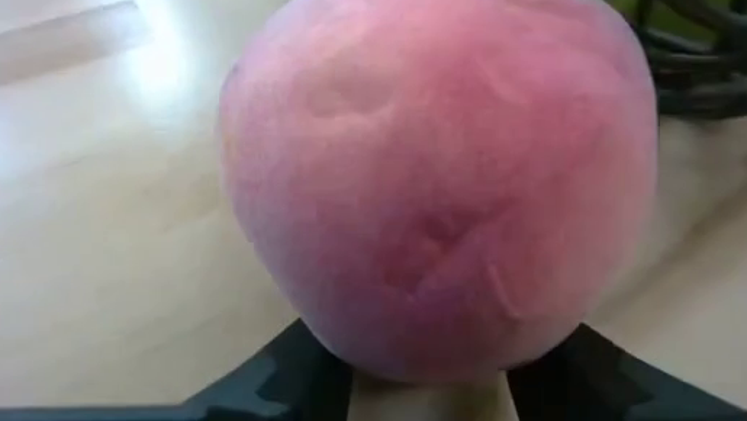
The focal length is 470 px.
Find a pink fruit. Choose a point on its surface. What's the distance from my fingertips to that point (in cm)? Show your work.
Where the fingertips would meet: pixel (429, 312), depth ≈ 11.0 cm
Pink fruit: pixel (441, 167), depth ≈ 6.0 cm
Forward = object depth - fingertip depth = 6.0 - 11.0 = -5.0 cm
Right of the fingertips ≈ -0.3 cm
Down from the fingertips ≈ -2.7 cm
Total distance = √(forward² + right² + down²) = √((-5.0)² + (-0.3)² + (-2.7)²) = 5.7 cm
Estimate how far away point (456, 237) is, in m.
0.063
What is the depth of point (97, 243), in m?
0.126
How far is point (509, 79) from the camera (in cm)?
6.0
